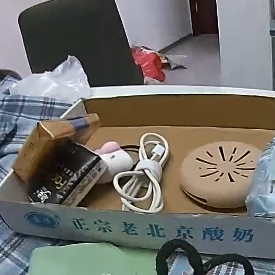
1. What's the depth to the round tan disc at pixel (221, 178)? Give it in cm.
24.8 centimetres.
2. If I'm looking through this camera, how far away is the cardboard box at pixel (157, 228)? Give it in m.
0.198 metres.
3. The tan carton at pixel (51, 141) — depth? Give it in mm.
248 millimetres.
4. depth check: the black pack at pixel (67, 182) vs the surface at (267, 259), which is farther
The black pack at pixel (67, 182).
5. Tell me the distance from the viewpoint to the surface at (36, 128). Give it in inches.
9.8 inches.
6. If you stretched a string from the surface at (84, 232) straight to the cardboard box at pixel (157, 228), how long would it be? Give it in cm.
5.9 centimetres.
